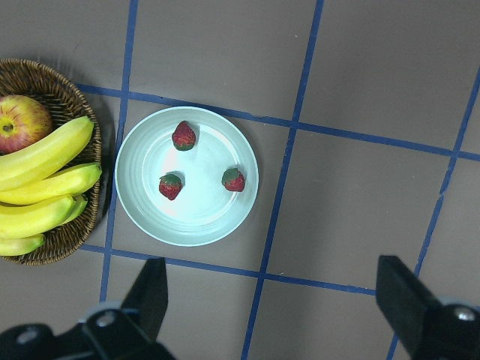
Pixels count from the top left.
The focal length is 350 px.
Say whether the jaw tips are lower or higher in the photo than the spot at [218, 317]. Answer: higher
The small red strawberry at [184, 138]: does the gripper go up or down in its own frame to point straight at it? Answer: up
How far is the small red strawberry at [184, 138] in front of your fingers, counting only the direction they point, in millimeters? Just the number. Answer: 312
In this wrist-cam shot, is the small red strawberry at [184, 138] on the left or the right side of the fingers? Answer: left
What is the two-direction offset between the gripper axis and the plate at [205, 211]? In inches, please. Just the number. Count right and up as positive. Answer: (-3.1, -3.2)
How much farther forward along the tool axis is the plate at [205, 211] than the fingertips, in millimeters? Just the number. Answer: 342
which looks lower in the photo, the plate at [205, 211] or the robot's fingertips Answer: the robot's fingertips
